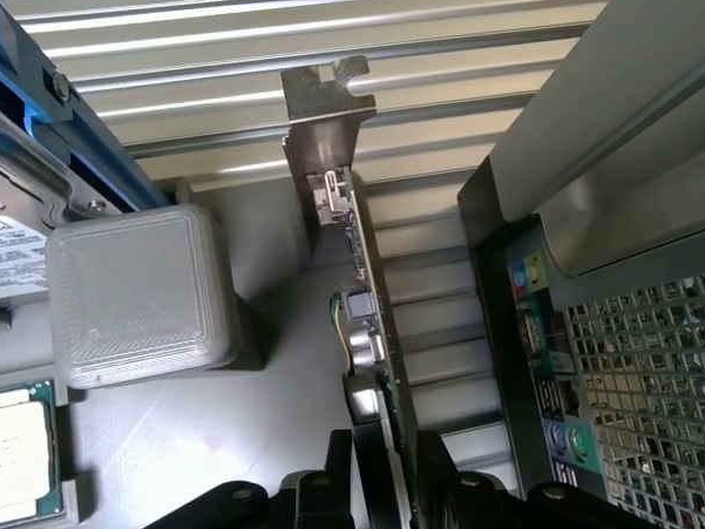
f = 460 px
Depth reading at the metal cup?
Not visible.
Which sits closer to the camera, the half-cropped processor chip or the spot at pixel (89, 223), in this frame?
The spot at pixel (89, 223).
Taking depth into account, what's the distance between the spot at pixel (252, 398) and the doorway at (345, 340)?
Doorway not found.
